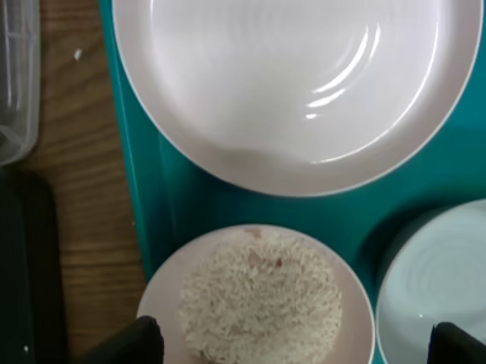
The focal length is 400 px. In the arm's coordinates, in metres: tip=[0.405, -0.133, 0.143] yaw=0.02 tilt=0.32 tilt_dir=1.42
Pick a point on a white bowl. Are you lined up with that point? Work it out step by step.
White bowl: pixel (300, 70)
Going straight down, the gripper lands at: (282, 223)
Offset right in the image ≈ 0.010 m
Offset up in the image ≈ 0.085 m
Image right, in the arm's axes = (cos(yaw), sin(yaw)) = (cos(0.02), sin(0.02)) = (1.000, 0.020)
Image up, in the arm's axes = (-sin(yaw), cos(yaw)) = (-0.020, 1.000)
Move = offset right * image right + offset up * image up = 0.010 * (1.000, 0.020) + 0.085 * (-0.020, 1.000) = (0.008, 0.085) m
New position = tip + move = (0.405, -0.133) + (0.008, 0.085) = (0.413, -0.048) m
Length of the move = sqrt(0.008^2 + 0.085^2) = 0.085 m
Lined up (within 0.02 m)? 0.085 >= 0.02, so no
